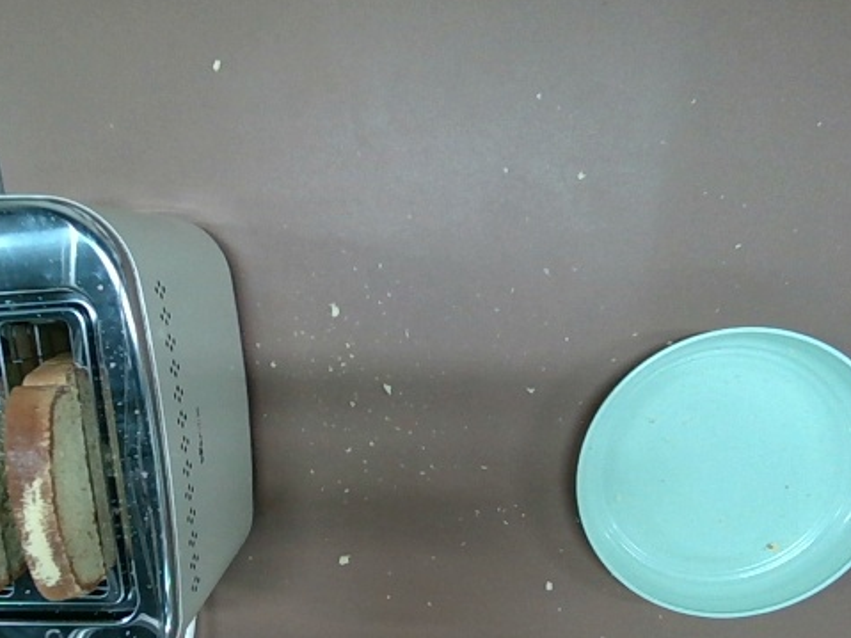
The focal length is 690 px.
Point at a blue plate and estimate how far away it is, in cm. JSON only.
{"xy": [734, 484], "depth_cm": 46.5}
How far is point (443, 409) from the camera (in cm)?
48.4
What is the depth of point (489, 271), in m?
0.459
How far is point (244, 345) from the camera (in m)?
0.491
